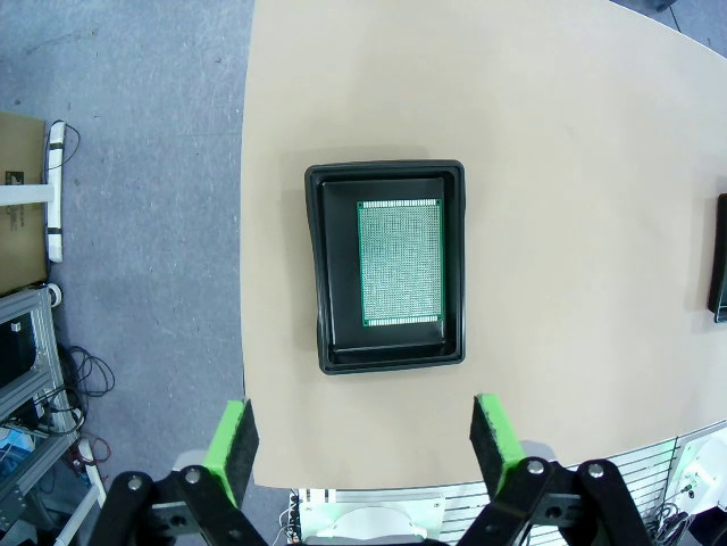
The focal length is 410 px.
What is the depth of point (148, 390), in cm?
131.3
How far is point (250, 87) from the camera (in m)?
0.347
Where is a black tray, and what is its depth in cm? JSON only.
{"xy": [352, 346], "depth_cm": 40.0}
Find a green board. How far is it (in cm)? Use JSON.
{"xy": [400, 232], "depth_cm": 38.1}
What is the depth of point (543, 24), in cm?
35.2
